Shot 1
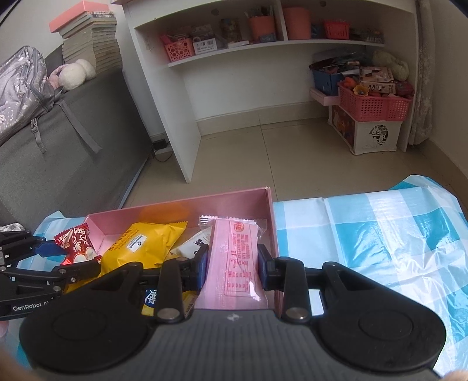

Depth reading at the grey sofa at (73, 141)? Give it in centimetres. Roughly 53 centimetres.
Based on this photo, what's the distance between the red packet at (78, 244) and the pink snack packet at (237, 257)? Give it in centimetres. Roughly 18 centimetres.
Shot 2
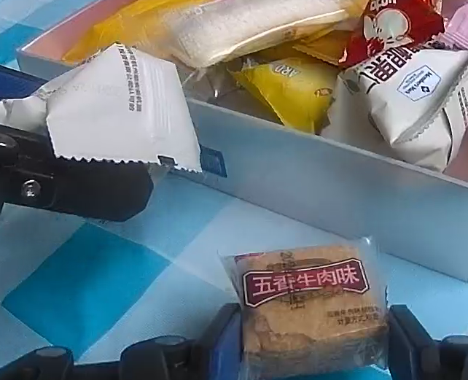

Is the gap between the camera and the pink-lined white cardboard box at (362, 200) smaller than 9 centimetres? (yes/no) No.
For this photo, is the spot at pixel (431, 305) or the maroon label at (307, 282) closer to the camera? The maroon label at (307, 282).
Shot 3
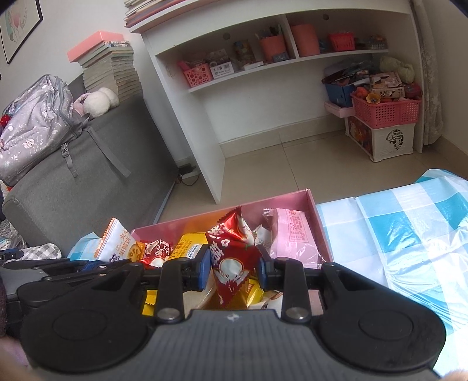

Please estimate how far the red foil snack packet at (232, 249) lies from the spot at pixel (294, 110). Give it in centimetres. Roughly 110 centimetres.
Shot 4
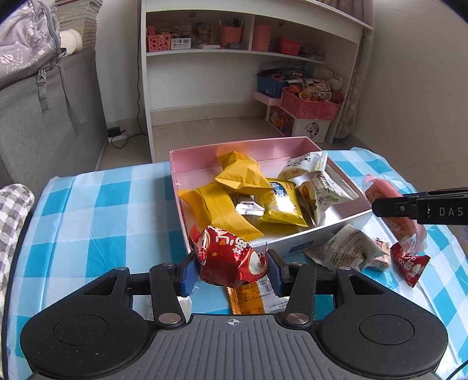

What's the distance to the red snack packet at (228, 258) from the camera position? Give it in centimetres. Roughly 13 centimetres.
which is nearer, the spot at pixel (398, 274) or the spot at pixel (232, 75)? The spot at pixel (398, 274).
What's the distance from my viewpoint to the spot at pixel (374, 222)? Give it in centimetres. Roughly 30 centimetres.
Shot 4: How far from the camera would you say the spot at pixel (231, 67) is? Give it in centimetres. Roughly 106 centimetres.
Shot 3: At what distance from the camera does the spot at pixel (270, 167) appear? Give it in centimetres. Roughly 100 centimetres.
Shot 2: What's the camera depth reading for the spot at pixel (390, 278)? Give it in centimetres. Roughly 20 centimetres.
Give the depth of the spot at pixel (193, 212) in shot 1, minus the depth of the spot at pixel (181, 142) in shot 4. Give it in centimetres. -79 centimetres.
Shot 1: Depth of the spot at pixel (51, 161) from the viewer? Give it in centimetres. Roughly 45 centimetres.
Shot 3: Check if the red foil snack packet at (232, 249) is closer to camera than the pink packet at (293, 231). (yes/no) Yes.
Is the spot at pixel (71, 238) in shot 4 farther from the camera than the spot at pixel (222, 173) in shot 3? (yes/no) No.
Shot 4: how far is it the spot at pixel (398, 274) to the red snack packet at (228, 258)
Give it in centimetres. Roughly 27 centimetres.
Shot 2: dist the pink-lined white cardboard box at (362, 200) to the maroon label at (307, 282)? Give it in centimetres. Roughly 7 centimetres.
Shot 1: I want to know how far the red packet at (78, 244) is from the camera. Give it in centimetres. Roughly 19 centimetres.
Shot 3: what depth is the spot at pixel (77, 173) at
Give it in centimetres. Roughly 49 centimetres.
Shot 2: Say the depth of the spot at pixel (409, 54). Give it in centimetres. Roughly 20 centimetres.
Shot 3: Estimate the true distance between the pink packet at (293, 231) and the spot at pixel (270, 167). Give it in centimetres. Roughly 84 centimetres.
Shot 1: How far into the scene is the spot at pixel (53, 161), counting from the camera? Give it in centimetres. Roughly 45 centimetres.
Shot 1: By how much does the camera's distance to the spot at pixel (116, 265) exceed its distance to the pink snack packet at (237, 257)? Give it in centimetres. Roughly 6 centimetres.
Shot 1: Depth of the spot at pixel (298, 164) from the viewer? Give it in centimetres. Roughly 82 centimetres.
